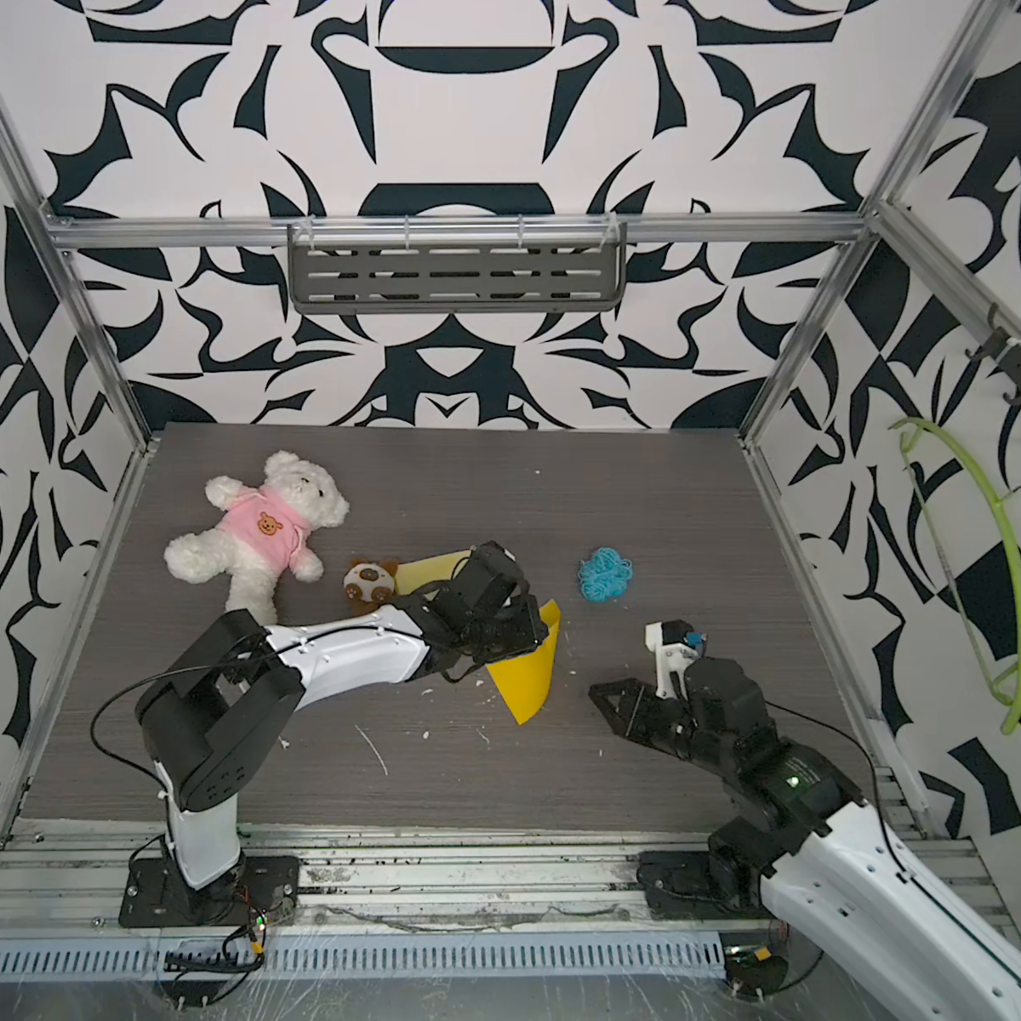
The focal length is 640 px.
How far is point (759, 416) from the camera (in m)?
1.217
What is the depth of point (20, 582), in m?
0.917
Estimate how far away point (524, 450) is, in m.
1.251
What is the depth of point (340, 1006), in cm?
68.7
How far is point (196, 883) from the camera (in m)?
0.615
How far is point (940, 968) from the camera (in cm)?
48.2
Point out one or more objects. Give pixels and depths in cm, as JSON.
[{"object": "turquoise yarn ball", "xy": [604, 576], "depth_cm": 99.9}]
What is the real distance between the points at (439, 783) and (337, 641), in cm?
37.9
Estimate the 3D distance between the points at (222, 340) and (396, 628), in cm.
70.7
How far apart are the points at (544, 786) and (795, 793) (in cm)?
34.0
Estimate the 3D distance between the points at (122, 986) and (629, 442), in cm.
110.7
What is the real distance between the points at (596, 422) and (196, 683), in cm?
97.0
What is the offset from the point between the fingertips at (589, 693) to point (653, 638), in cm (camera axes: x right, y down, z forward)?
6.4, -7.8, -4.3
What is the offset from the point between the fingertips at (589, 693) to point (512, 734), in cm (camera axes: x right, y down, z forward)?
-8.6, 7.6, 6.9
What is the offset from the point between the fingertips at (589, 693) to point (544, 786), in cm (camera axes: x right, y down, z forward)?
-4.9, 13.0, 3.2
